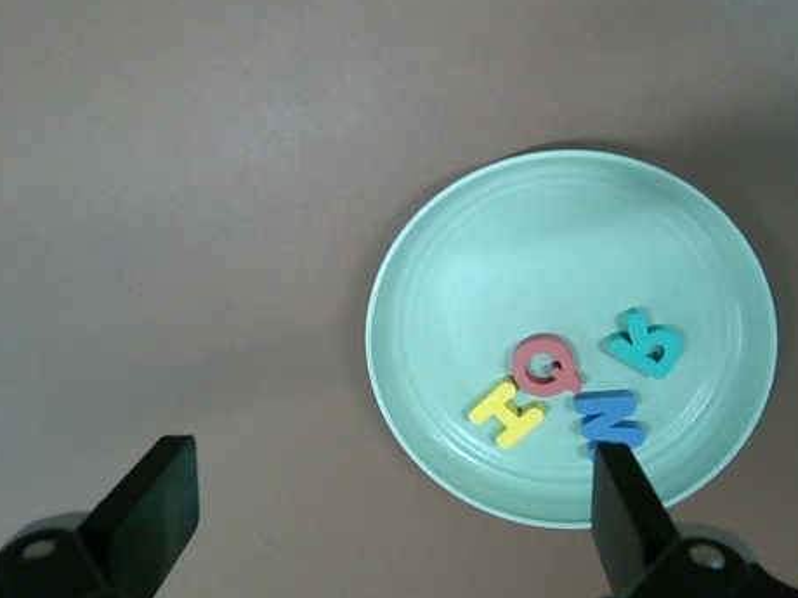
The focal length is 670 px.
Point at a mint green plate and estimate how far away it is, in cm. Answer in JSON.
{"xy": [555, 240], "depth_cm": 34.3}
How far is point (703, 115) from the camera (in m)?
0.33
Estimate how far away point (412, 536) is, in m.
0.39
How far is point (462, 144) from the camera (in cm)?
34.2
